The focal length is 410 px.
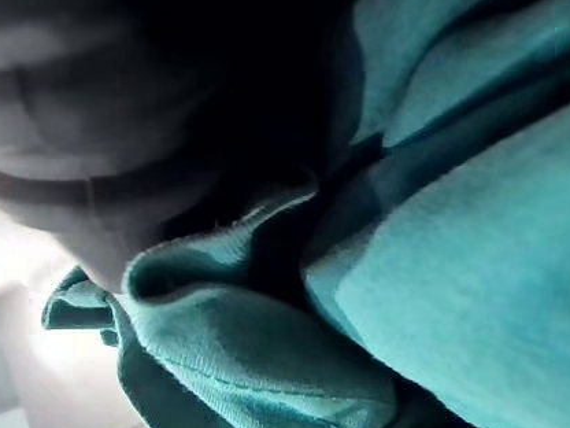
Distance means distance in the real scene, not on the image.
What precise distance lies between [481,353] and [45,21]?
6.4cm

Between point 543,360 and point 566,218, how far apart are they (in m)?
0.015

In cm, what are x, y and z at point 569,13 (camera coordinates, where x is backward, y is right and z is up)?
(-4.6, 3.0, 2.1)

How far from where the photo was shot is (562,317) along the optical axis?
0.044 meters

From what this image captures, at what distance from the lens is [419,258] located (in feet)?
0.156

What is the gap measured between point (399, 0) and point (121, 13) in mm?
35

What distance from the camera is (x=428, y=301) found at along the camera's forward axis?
1.87 inches

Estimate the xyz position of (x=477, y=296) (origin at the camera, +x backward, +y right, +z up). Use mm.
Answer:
(-45, 21, -9)

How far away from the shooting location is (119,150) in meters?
0.063

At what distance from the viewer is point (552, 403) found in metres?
0.043

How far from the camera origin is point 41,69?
0.054 metres

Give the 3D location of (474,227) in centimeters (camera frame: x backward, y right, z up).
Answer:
(-4.4, 2.0, -0.1)

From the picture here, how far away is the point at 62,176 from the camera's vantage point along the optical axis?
2.56 inches

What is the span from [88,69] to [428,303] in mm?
52

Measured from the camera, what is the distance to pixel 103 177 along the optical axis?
66mm

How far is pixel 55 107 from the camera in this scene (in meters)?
0.057
